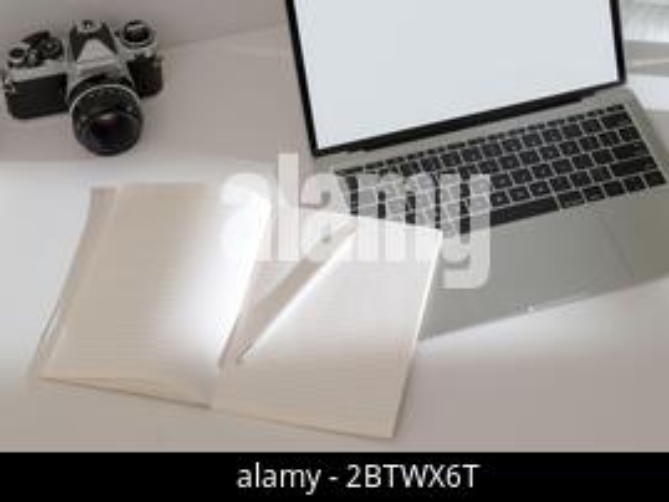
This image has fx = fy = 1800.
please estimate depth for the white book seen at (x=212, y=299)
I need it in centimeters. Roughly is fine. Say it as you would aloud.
One hundred forty-eight centimetres.

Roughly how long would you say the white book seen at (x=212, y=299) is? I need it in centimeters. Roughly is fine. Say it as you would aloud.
Twenty-nine centimetres.

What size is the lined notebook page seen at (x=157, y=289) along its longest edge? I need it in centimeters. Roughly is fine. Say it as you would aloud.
Twenty centimetres.

